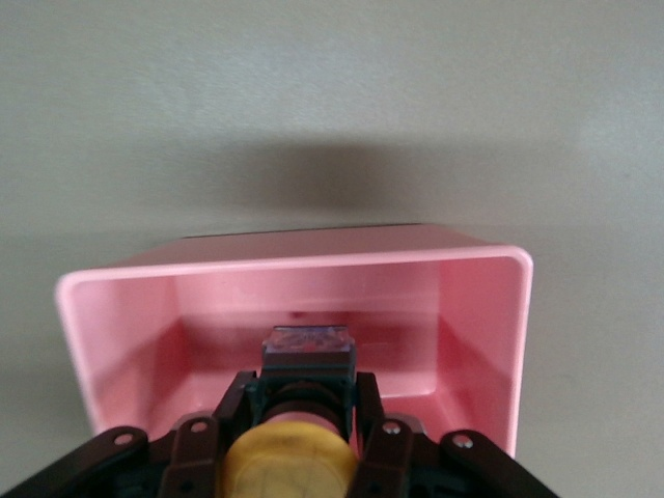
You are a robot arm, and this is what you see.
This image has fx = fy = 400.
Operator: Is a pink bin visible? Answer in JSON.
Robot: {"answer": true}
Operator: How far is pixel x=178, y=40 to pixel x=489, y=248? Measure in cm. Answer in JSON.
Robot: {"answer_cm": 15.0}
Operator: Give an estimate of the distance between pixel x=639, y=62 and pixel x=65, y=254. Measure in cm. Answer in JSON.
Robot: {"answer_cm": 27.9}
